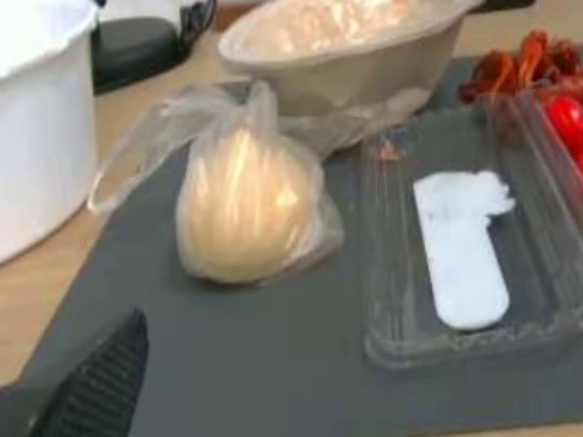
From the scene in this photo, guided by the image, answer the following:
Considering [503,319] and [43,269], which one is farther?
[43,269]

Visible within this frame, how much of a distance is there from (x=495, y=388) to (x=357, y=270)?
0.324ft

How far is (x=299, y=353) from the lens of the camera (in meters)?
0.283

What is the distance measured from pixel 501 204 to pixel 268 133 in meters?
0.134

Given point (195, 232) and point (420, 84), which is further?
point (420, 84)

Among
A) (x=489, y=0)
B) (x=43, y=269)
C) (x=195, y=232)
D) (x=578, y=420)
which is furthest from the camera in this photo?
(x=489, y=0)

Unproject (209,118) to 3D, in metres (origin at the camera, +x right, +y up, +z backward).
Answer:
(-0.047, 0.043, -0.366)

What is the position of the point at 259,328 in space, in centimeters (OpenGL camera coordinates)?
(-1.5, -4.1, -30.1)

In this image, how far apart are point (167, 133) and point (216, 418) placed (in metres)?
0.156

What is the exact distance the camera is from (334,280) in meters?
0.322

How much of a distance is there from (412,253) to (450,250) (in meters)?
0.020

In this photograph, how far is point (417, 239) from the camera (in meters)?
0.330

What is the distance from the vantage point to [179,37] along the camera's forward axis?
692 millimetres

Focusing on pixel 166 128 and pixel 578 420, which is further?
pixel 166 128

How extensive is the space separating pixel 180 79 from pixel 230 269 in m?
0.354

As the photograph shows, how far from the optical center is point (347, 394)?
0.257 meters

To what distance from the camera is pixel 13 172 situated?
0.378 metres

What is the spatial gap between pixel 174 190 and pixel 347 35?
16.9cm

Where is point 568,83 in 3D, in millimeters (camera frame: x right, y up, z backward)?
(187, 68, -401)

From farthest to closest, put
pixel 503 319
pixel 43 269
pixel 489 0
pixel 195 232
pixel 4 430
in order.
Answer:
1. pixel 489 0
2. pixel 43 269
3. pixel 195 232
4. pixel 503 319
5. pixel 4 430

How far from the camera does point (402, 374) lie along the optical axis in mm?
259

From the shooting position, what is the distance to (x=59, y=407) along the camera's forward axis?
0.088 m

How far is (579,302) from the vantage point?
254 millimetres
